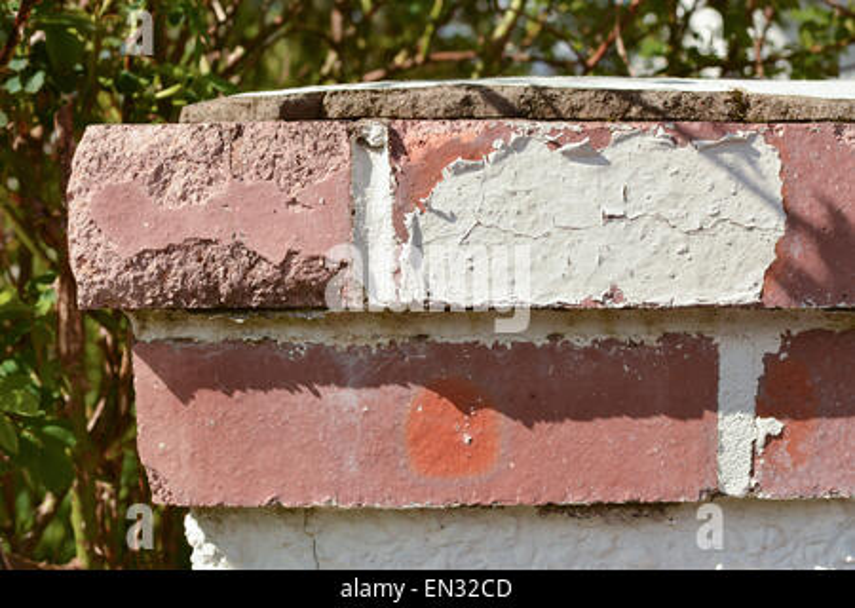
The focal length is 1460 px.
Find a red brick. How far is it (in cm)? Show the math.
Pixel: (426, 420)
Edges: (141, 420), (711, 420)
Size in pixels = 711 - 141 = 570 px
Physical size: about 22.9 cm
Distance from the camera = focal length * physical size / size in pixels = 1460 * 22.9 / 570 = 58.7 cm
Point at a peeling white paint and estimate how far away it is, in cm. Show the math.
Pixel: (608, 221)
Edges: (411, 228), (783, 213)
Size in pixels = sqrt((783 - 411)^2 + (228 - 213)^2) = 372 px
Physical size: about 14.5 cm
Distance from the camera = focal length * physical size / size in pixels = 1460 * 14.5 / 372 = 56.9 cm
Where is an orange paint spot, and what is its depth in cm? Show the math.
Pixel: (453, 430)
Edges: (443, 380), (460, 475)
Size in pixels = sqrt((460 - 443)^2 + (475 - 380)^2) = 97 px
Physical size: about 3.9 cm
Distance from the camera = focal length * physical size / size in pixels = 1460 * 3.9 / 97 = 58.7 cm
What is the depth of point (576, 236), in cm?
56.9
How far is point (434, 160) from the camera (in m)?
0.566
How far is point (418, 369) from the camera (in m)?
0.584
